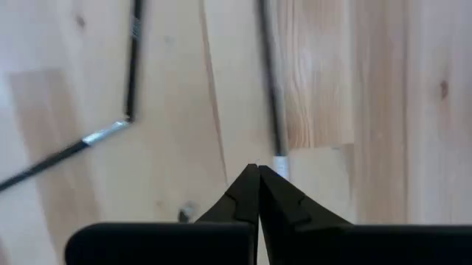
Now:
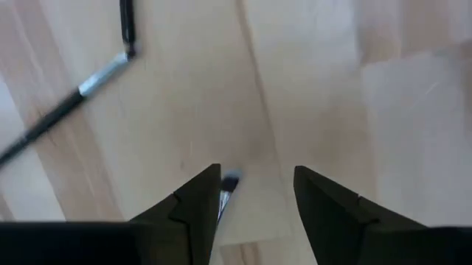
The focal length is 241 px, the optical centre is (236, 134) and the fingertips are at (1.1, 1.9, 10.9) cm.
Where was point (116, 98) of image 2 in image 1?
[113, 149]
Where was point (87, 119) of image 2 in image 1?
[86, 160]
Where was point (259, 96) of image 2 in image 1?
[220, 158]
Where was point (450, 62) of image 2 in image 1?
[341, 158]
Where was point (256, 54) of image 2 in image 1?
[221, 128]
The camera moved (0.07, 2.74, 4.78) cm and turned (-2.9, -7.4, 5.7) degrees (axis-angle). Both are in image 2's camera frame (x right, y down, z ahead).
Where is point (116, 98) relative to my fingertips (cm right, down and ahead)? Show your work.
Same point in image 1: (113, 149)
Lens distortion: small
Corrected for the turn = (113, 149) rotated by (2.9, 7.4, -5.7) degrees = (152, 146)
Shift in y = 146 − 98 = 48 px
Pixels from centre = 146 − 134 = 12 px
Depth = (focal length × move down − pixels from centre × move ahead) ÷ shift = (241 × 2.74 − 12 × 4.78) ÷ 48 = (660.34 − 57.36) ÷ 48 = 602.98 ÷ 48 = 12.6 cm
Right of the camera = (x − centre x) × depth ÷ focal length = (116 − 236) × 12.6 ÷ 241 = -6.3 cm
Down from the camera = (y − centre y) × depth ÷ focal length = (98 − 134) × 12.6 ÷ 241 = -1.9 cm
From the fingertips = (right, down, depth) − fingertips = (-6.3, -1.9, 12.6) − (1.1, 1.9, 10.9) = (-7.4, -3.8, 1.7) cm
Is that point where the fingertips would close? no
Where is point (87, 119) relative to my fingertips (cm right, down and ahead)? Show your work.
Same point in image 1: (86, 160)
Lens distortion: small
Corrected for the turn = (86, 160) rotated by (2.9, 7.4, -5.7) degrees = (129, 159)
Shift in x = 129 − 87 = 42 px
Pixels from centre = 129 − 236 = -107 px
Depth = (focal length × move right − pixels from centre × move ahead) ÷ shift = (241 × 0.07 − (-107) × 4.78) ÷ 42 = (16.87 − (-511.46)) ÷ 42 = 528.33 ÷ 42 = 12.6 cm
Right of the camera = (x − centre x) × depth ÷ focal length = (87 − 236) × 12.6 ÷ 241 = -7.8 cm
Down from the camera = (y − centre y) × depth ÷ focal length = (119 − 134) × 12.6 ÷ 241 = -0.8 cm
From the fingertips = (right, down, depth) − fingertips = (-7.8, -0.8, 12.6) − (1.1, 1.9, 10.9) = (-8.9, -2.7, 1.7) cm
Is that point where the fingertips would close? no
